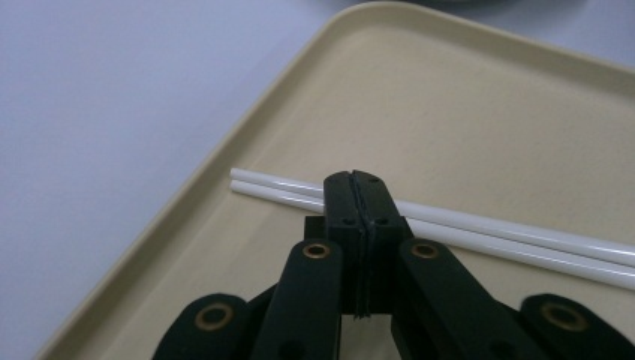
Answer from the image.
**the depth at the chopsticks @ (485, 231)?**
Around 109mm.

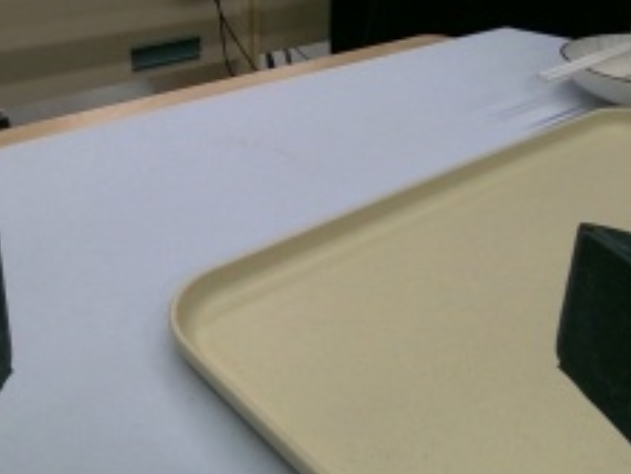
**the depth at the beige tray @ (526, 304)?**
Around 265mm.

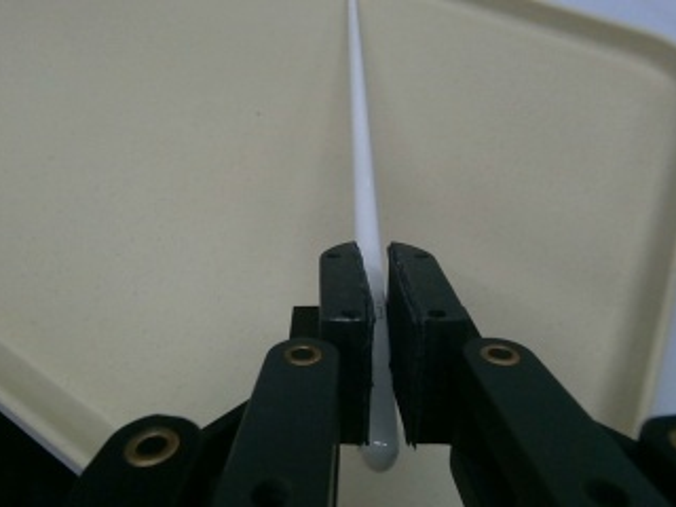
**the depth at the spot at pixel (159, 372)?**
Around 142mm.

